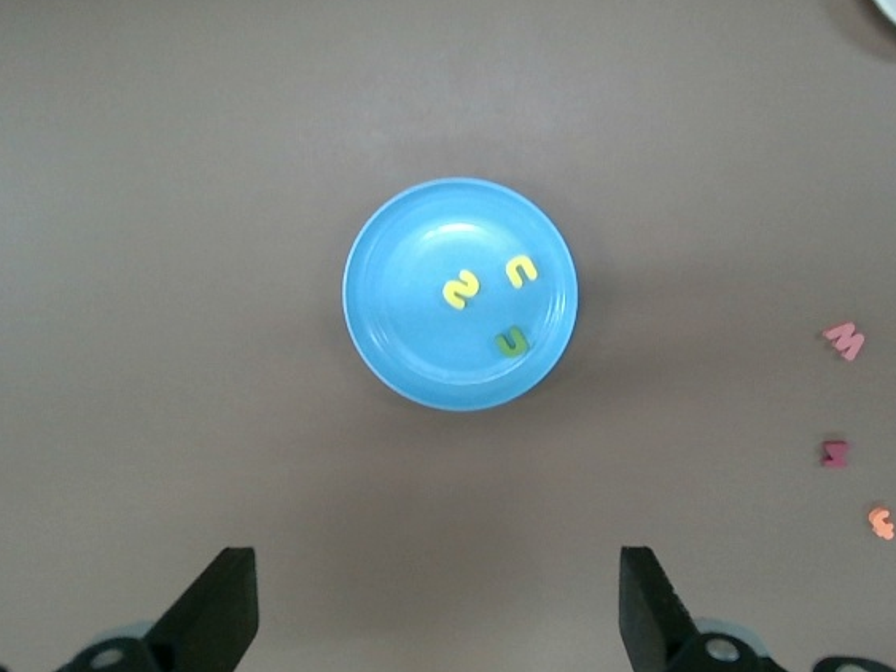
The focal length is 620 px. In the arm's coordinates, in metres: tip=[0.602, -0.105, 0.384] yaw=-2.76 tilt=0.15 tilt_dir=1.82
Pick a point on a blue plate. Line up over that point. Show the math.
Blue plate: at (459, 276)
Where the gripper would land: (475, 294)
Error right in the image ≈ -0.014 m
Error up in the image ≈ 0.015 m
Image right, in the arm's axes = (cos(yaw), sin(yaw)) = (cos(-2.76), sin(-2.76)) = (-0.928, -0.372)
Image up, in the arm's axes = (-sin(yaw), cos(yaw)) = (0.372, -0.928)
Move = error right · image right + error up · image up = -0.014 · (-0.928, -0.372) + 0.015 · (0.372, -0.928) = (0.019, -0.009) m
Target = tip + move = (0.602, -0.105) + (0.019, -0.009) = (0.621, -0.114) m
Distance to move = √(0.019² + (-0.009)²) = 0.021 m
Lined up already (within 0.02 m)? 0.021 ≥ 0.02, so no
